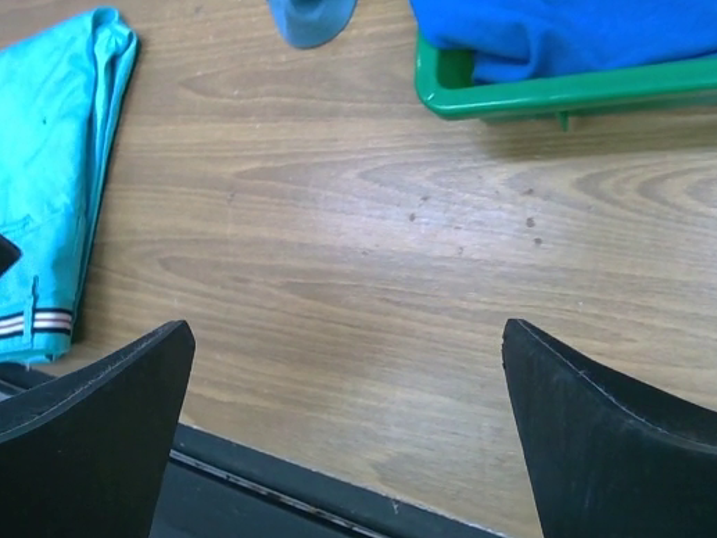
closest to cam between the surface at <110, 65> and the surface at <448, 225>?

The surface at <448, 225>

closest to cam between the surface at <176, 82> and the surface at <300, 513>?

The surface at <300, 513>

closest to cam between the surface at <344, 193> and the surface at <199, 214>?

The surface at <344, 193>

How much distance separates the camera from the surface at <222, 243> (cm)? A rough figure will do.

38 cm

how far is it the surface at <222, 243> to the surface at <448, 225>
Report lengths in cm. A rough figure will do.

16 cm

